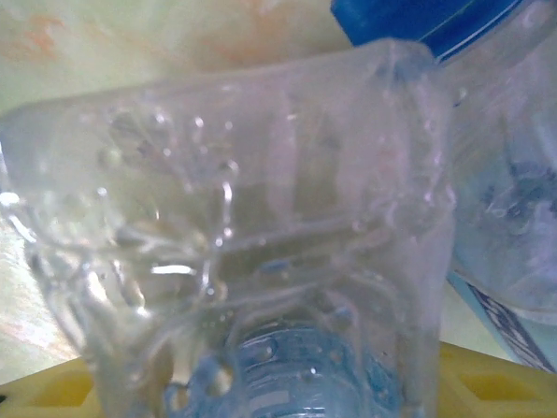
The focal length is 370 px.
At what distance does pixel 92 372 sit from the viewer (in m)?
0.072

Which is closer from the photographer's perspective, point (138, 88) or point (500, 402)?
point (500, 402)

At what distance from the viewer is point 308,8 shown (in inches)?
3.41

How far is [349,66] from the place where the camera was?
0.092 m

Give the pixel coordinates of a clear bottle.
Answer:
[256, 248]

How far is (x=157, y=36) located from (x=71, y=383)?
0.077 meters

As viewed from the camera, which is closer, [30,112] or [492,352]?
[30,112]

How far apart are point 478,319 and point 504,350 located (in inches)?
0.82

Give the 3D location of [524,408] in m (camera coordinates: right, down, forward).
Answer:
(0.039, 0.032, 0.057)

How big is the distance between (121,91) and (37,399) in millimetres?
66

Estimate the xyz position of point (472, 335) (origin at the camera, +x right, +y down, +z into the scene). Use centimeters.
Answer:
(6.9, 4.5, 12.8)

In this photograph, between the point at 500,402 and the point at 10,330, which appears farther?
the point at 10,330

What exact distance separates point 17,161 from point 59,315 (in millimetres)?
43

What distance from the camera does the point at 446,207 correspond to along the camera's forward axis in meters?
0.110

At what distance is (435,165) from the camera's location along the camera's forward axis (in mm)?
104

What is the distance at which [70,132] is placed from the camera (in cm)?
8.6

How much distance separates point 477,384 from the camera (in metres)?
0.069

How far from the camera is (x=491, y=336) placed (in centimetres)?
13.0
